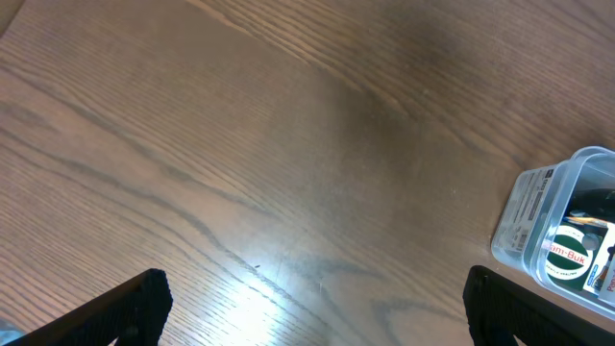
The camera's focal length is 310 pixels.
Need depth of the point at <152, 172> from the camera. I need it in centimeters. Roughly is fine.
38 centimeters

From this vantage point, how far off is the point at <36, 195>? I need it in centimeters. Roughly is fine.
39 centimeters

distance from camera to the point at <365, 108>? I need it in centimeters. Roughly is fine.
38 centimeters

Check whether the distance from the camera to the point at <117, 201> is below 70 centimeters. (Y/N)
Y

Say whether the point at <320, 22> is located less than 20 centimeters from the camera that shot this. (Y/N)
N

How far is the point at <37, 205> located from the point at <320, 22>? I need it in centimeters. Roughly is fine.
42 centimeters

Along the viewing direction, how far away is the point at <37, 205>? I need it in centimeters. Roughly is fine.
39 centimeters

